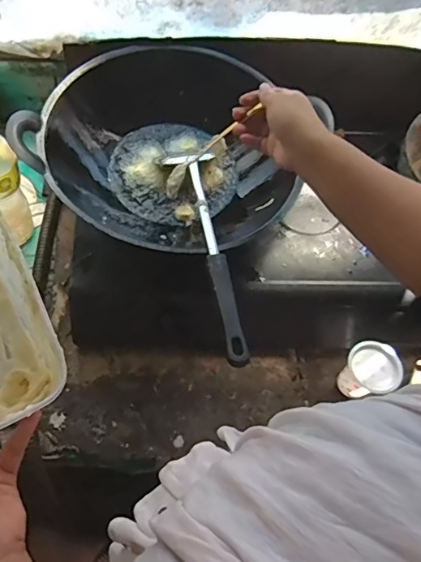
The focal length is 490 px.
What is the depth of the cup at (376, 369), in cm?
69.4
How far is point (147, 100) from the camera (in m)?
0.636
